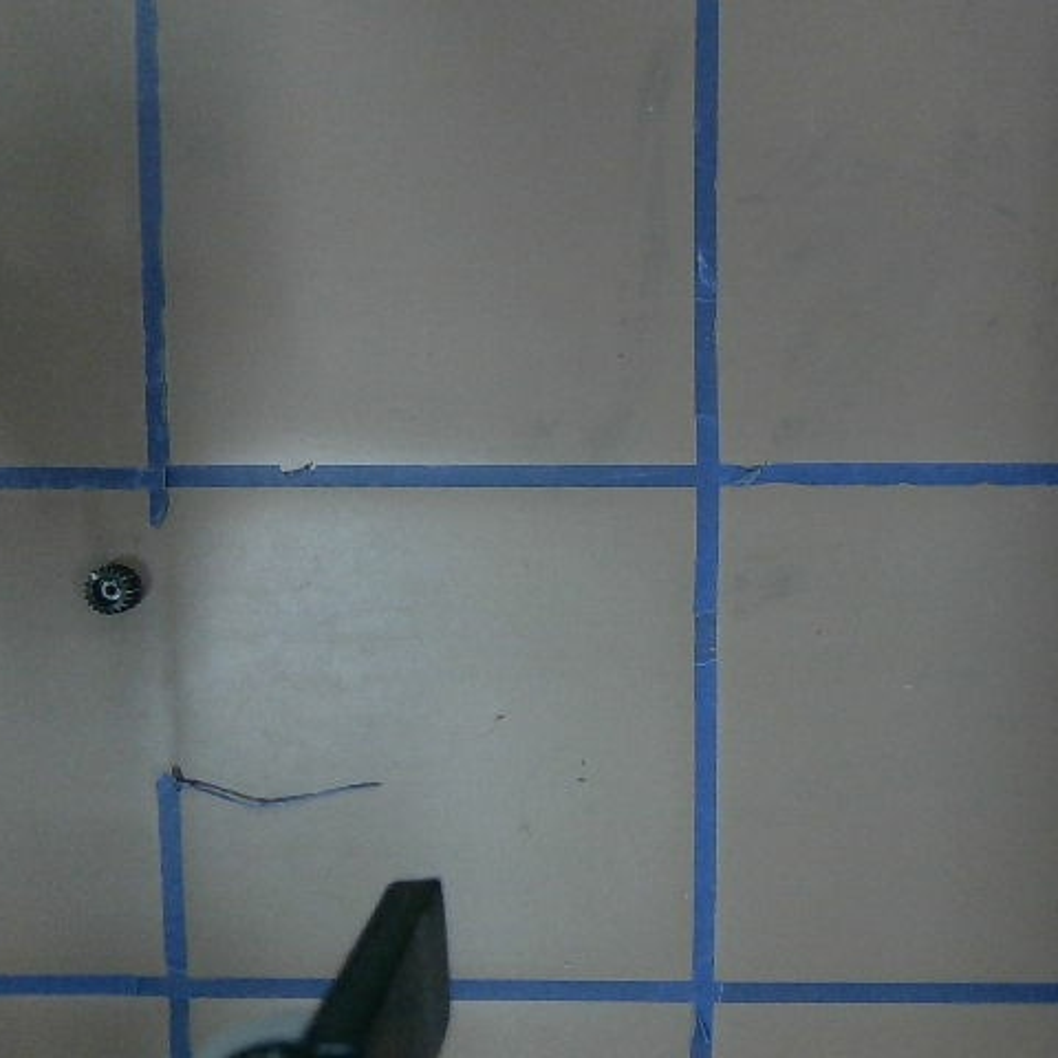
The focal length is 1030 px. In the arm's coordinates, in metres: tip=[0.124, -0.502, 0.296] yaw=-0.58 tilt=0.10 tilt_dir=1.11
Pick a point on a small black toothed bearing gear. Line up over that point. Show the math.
Small black toothed bearing gear: pixel (113, 589)
Spot straight below the gripper: (712, 645)
Offset right in the picture: about -0.268 m
Offset up in the picture: about 0.031 m
Picture right, in the arm's axes = (cos(yaw), sin(yaw)) = (cos(-0.58), sin(-0.58)) = (0.836, -0.548)
Picture up, in the arm's axes = (-sin(yaw), cos(yaw)) = (0.548, 0.836)
Move = offset right * picture right + offset up * picture up = -0.268 * (0.836, -0.548) + 0.031 * (0.548, 0.836) = (-0.207, 0.173) m
New position = tip + move = (0.124, -0.502) + (-0.207, 0.173) = (-0.083, -0.329) m
Distance to move = sqrt((-0.207)^2 + 0.173^2) = 0.270 m
Lined up already (within 0.02 m)? 0.270 >= 0.02, so no
